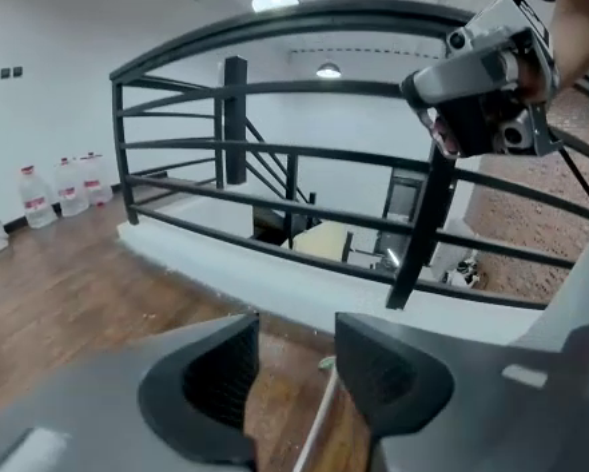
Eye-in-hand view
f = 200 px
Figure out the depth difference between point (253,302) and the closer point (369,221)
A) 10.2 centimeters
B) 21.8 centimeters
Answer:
B
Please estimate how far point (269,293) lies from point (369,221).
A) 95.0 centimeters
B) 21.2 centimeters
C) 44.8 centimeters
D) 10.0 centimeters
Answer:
C
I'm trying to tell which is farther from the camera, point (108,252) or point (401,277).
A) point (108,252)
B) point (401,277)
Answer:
A
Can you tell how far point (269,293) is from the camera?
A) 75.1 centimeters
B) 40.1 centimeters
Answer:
A
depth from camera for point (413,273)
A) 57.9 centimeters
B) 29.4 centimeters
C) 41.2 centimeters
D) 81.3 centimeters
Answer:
A
